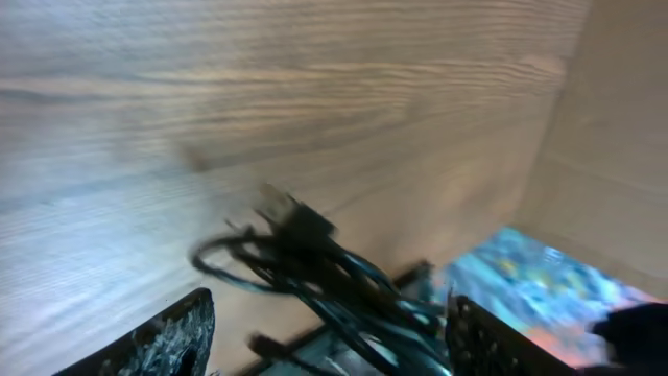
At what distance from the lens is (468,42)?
46.2 cm

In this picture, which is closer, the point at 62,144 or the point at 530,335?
the point at 62,144

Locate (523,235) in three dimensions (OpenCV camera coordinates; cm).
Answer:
(51.6, 12.8, 92.4)

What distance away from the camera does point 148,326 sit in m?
0.07

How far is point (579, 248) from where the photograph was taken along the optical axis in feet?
2.67

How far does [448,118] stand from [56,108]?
0.46 m

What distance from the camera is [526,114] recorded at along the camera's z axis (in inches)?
27.17

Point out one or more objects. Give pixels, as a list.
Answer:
- cables (312, 273)

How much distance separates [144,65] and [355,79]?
20.1 centimetres

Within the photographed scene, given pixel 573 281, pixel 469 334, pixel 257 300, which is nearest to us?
pixel 469 334

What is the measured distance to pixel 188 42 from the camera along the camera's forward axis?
0.24m

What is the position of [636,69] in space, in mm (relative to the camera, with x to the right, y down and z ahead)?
(584, -231, 652)

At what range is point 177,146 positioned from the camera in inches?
10.56

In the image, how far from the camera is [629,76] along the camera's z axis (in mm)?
661

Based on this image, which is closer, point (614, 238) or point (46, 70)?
point (46, 70)

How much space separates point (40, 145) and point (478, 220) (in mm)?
742

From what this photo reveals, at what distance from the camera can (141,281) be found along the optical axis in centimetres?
29.4

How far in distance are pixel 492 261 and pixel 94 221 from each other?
40.28 inches
